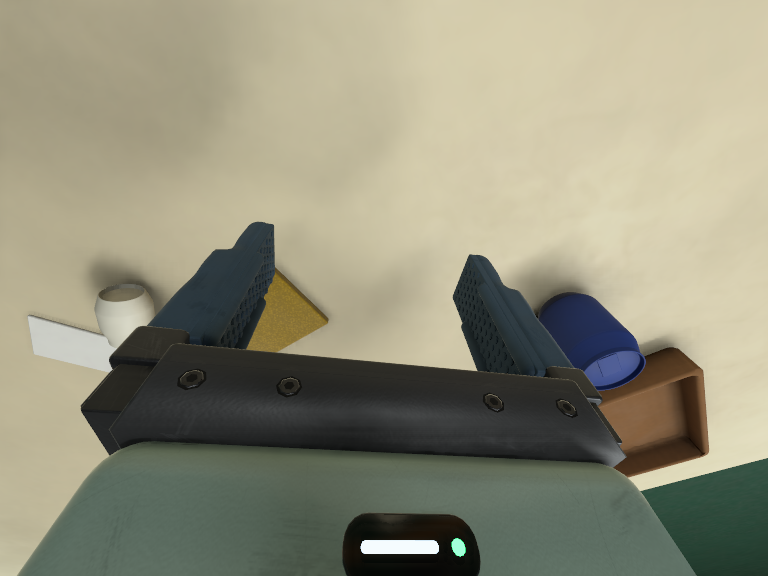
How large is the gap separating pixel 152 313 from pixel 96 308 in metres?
0.034

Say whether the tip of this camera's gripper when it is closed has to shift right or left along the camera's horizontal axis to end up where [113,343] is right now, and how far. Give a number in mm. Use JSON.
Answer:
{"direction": "left", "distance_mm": 210}

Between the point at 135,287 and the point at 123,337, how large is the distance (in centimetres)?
4.1

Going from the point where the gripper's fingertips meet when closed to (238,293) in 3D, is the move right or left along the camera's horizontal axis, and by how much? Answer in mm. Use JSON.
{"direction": "left", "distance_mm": 40}

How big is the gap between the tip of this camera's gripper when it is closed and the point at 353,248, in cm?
9.5

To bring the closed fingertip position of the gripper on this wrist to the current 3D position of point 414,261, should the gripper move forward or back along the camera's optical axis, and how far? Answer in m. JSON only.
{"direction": "forward", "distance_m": 0.100}

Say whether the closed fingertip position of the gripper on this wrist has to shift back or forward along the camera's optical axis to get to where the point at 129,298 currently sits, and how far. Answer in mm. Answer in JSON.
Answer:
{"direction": "forward", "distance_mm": 83}

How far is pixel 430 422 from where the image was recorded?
0.192ft

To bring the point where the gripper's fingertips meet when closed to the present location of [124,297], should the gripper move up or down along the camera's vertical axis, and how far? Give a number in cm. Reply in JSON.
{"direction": "down", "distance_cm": 2.0}

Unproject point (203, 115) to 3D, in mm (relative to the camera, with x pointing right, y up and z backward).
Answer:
(-112, 107, -187)

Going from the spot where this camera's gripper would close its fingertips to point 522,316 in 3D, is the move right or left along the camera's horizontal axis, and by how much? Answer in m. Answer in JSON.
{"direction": "right", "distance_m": 0.058}

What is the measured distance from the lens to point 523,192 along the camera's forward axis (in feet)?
0.731

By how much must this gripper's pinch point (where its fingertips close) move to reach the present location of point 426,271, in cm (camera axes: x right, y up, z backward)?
(4.3, 0.2, -10.6)

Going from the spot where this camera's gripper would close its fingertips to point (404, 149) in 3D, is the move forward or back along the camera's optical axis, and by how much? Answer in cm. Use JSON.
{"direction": "forward", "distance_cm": 5.0}

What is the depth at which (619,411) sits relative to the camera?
1.251ft

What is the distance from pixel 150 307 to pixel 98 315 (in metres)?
0.031

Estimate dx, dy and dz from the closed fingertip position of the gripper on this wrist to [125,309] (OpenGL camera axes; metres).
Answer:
(-0.190, -0.029, -0.075)

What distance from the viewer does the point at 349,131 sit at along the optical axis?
0.195 metres

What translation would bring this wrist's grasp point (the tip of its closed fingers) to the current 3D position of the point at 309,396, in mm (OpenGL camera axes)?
(-8, -33, 95)

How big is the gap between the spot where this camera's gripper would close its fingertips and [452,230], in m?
0.110
